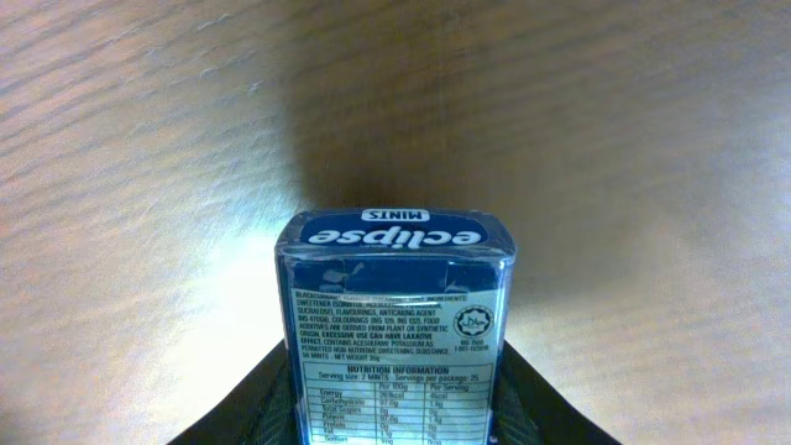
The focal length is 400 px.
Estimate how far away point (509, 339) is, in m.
0.107
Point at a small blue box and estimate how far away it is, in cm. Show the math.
Location: (393, 273)
Endpoints: (284, 326), (503, 326)
Size in the image = 503 - 284 = 219 px
True size ≈ 3.7 cm
Depth = focal length * true size / size in the image = 400 * 3.7 / 219 = 6.8 cm
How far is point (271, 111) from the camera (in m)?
0.086
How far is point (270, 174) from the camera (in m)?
0.091
